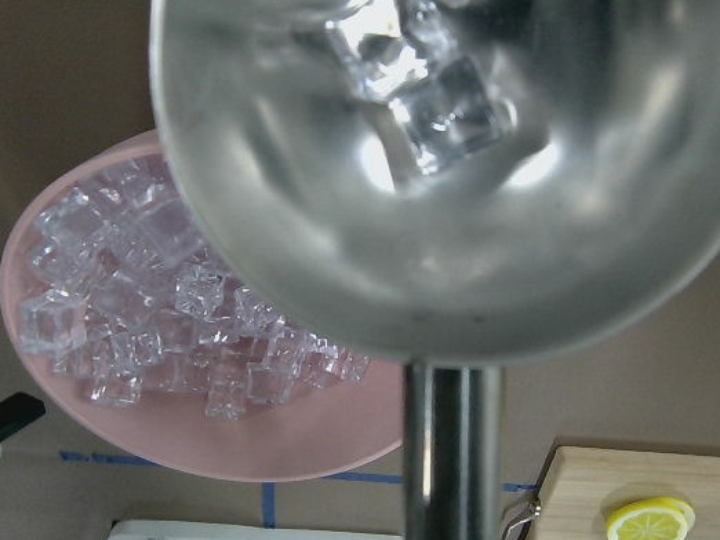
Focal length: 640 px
Question: distance from camera to the scoop at (x=497, y=210)?
Answer: Somewhere near 14.0 cm.

Question: How much larger is the depth of pixel (x=28, y=528) than that of pixel (x=323, y=440)?
Answer: 20.1 cm more distance.

Question: Report the depth value at the ice at (x=421, y=101).
Answer: Depth: 14.2 cm.

Question: Please determine how far apart the scoop at (x=497, y=210) and pixel (x=637, y=302) are.
Answer: It's about 3.8 cm.

Question: Tell me which of pixel (x=349, y=340) and pixel (x=284, y=350) is more distant from the lens.
Answer: I'd go with pixel (x=284, y=350).

Question: Find the distance between the ice at (x=421, y=101) and pixel (x=28, y=528).
Answer: Around 57.1 cm.

